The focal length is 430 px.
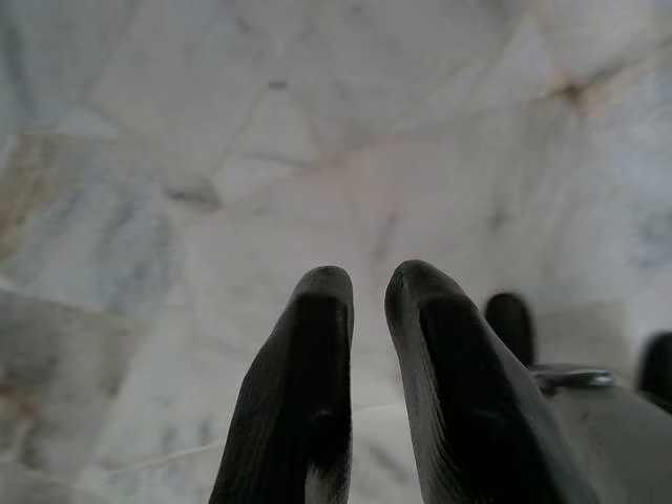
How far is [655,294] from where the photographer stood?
61.7 cm

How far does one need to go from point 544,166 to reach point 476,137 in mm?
113

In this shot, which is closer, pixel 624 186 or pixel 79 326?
pixel 624 186

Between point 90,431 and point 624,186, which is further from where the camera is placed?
point 90,431

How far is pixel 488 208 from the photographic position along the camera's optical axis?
0.669 m

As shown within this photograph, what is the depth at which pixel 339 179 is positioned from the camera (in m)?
0.725

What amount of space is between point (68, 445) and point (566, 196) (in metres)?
1.030

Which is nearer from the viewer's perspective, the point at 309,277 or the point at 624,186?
the point at 309,277

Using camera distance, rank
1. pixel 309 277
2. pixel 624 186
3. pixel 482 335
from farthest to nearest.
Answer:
1. pixel 624 186
2. pixel 309 277
3. pixel 482 335

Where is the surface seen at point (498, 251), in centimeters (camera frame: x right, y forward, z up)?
(24.6, 66.4, 0.2)

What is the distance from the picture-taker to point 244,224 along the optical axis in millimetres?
785

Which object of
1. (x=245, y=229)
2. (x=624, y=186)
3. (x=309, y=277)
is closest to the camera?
(x=309, y=277)

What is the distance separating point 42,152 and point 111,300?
35.0 cm

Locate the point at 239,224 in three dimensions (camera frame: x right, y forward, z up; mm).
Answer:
(-183, 787, 53)

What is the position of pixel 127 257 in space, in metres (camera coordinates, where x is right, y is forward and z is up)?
(-0.416, 0.839, -0.010)

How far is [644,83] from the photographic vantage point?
2.073ft

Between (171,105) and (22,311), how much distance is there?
0.531 meters

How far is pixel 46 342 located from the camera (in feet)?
2.874

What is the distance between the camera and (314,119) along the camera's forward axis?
75.1cm

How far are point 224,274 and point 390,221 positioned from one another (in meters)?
0.323

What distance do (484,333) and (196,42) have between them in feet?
3.026

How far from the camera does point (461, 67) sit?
68.7 centimetres

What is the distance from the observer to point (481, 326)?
70mm
